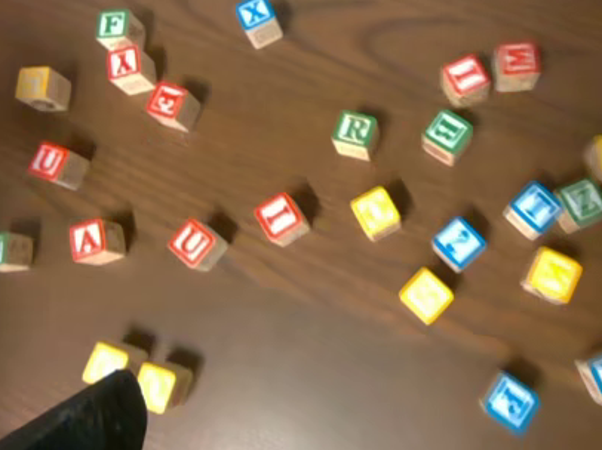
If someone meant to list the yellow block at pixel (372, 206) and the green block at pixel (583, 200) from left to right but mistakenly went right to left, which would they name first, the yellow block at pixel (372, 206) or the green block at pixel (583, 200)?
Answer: the green block
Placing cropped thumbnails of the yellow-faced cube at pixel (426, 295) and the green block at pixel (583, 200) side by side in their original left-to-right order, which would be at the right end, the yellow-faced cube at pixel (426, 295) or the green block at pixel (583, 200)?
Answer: the green block
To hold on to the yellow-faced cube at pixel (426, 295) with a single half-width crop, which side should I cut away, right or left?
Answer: left
